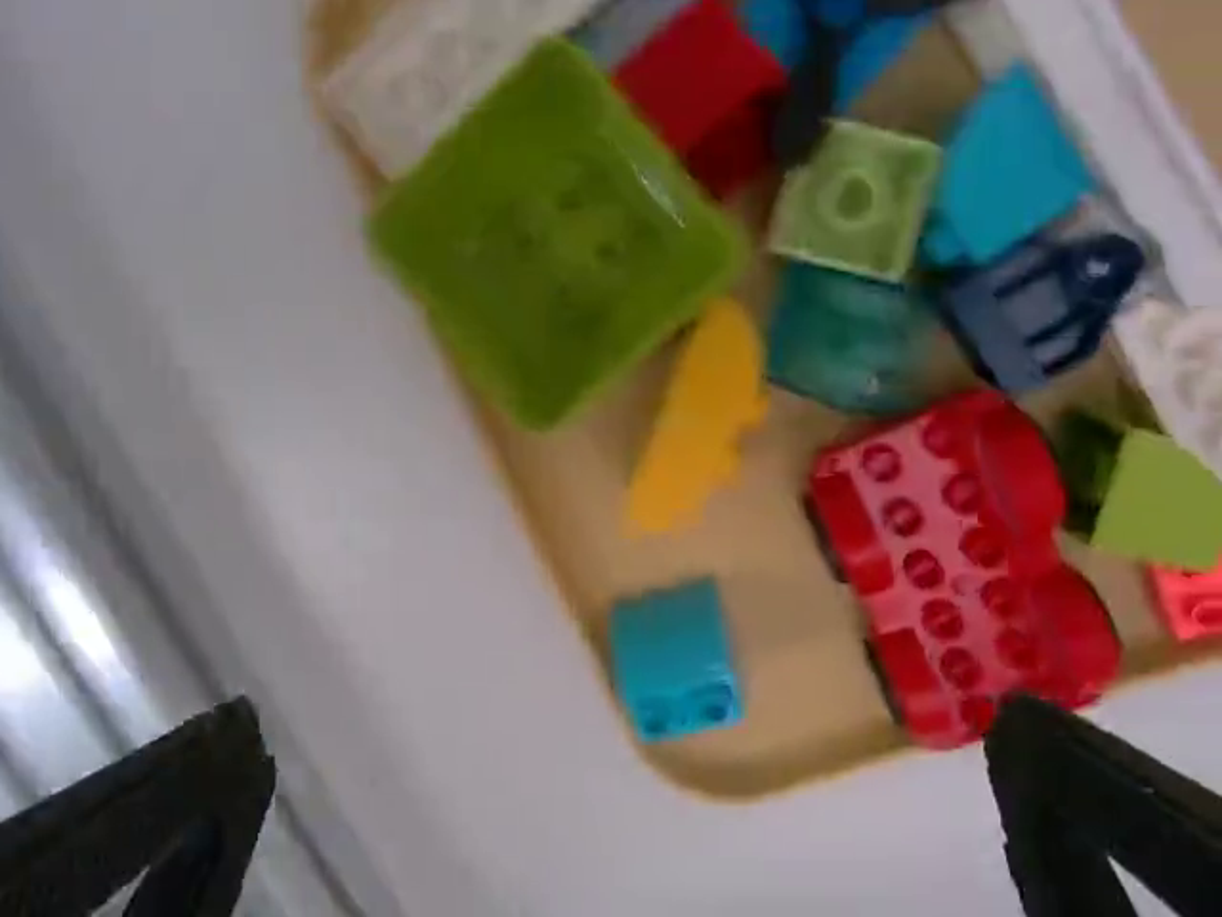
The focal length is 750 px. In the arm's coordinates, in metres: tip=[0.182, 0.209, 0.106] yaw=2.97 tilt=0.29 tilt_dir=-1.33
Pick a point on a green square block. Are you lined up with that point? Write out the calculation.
Green square block: at (558, 234)
Going straight down, the gripper lands at: (678, 516)
Gap right in the picture ≈ -0.031 m
Gap up in the picture ≈ 0.074 m
Picture right, in the arm's axes = (cos(yaw), sin(yaw)) = (cos(2.97), sin(2.97)) = (-0.985, 0.171)
Picture up, in the arm's axes = (-sin(yaw), cos(yaw)) = (-0.171, -0.985)
Move = gap right × picture right + gap up × picture up = -0.031 × (-0.985, 0.171) + 0.074 × (-0.171, -0.985) = (0.018, -0.078) m
New position = tip + move = (0.182, 0.209) + (0.018, -0.078) = (0.200, 0.131) m
Length of the move = √(0.018² + (-0.078)²) = 0.080 m
Lined up (within 0.02 m)? 0.080 ≥ 0.02, so no
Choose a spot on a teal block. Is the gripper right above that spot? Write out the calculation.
Teal block: at (841, 342)
Going straight down, the gripper lands at: (678, 516)
Gap right in the picture ≈ 0.041 m
Gap up in the picture ≈ 0.047 m
Picture right, in the arm's axes = (cos(yaw), sin(yaw)) = (cos(2.97), sin(2.97)) = (-0.985, 0.171)
Picture up, in the arm's axes = (-sin(yaw), cos(yaw)) = (-0.171, -0.985)
Move = gap right × picture right + gap up × picture up = 0.041 × (-0.985, 0.171) + 0.047 × (-0.171, -0.985) = (-0.048, -0.039) m
New position = tip + move = (0.182, 0.209) + (-0.048, -0.039) = (0.134, 0.170) m
Length of the move = √((-0.048)² + (-0.039)²) = 0.062 m
Lined up (within 0.02 m)? 0.062 ≥ 0.02, so no
